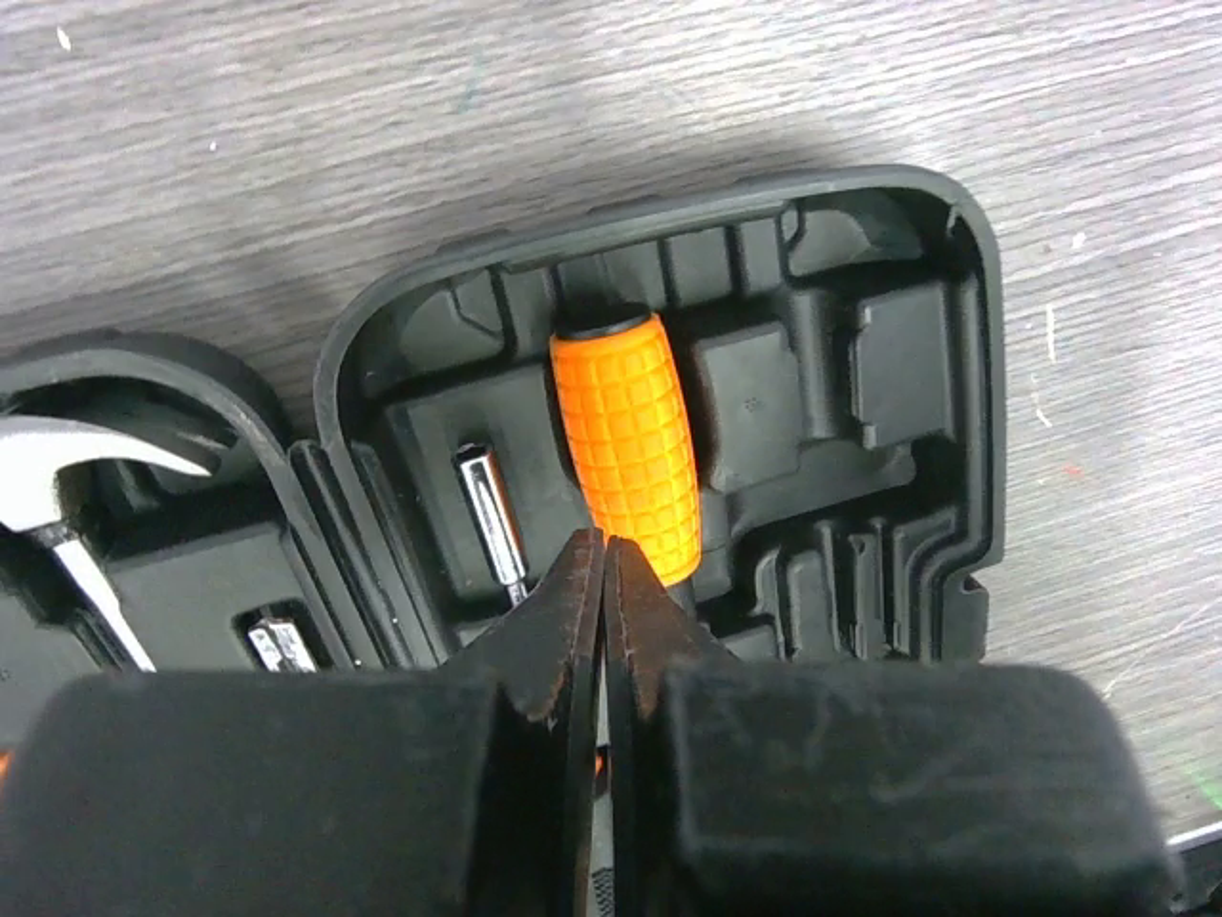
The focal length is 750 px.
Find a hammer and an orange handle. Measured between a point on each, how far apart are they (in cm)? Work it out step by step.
Hammer: at (44, 449), depth ≈ 14.2 cm
Orange handle: at (617, 381), depth ≈ 15.4 cm
Offset across the image ≈ 11.1 cm
Depth offset = 15.4 − 14.2 = 1.2 cm
Straight-line distance = √(offset across the image² + depth offset²) = √(11.1² + 1.2²) = 11.2 cm
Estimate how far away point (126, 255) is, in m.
0.152
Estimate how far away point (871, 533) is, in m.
0.193
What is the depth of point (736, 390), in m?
0.165
